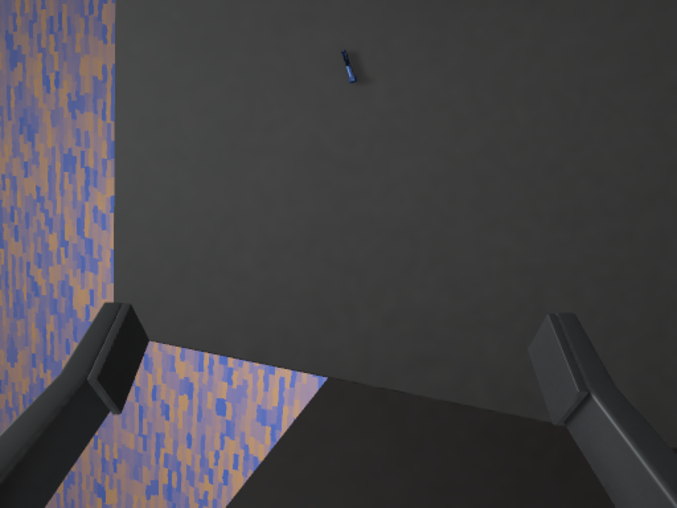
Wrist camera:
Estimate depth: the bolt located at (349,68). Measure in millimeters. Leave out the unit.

262

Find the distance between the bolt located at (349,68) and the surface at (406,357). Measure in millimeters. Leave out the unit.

181

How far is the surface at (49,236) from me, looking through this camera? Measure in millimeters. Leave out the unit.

1474

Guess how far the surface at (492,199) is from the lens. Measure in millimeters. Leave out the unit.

251

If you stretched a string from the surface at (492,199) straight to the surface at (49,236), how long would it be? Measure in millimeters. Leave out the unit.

1619

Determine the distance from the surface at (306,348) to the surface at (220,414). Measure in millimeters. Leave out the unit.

1204

